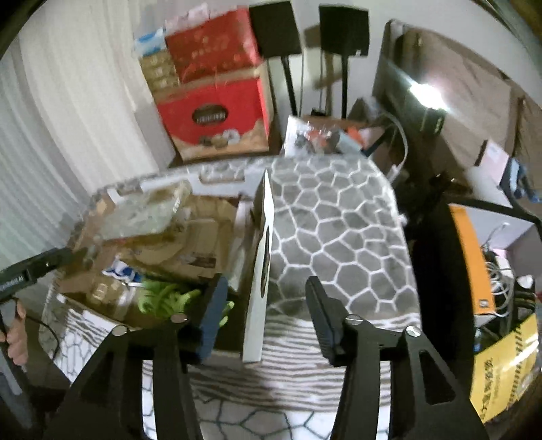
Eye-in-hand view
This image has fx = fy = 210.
### The spot at x=249, y=104 farther than the spot at x=313, y=364 by? Don't use digits.
thirty-eight centimetres

### The spot at x=138, y=243 farther than the spot at x=366, y=336 by? Don't use digits.
eleven centimetres

### The spot at x=145, y=91 farther than the spot at x=338, y=372 by? Don't use digits.
thirty-nine centimetres

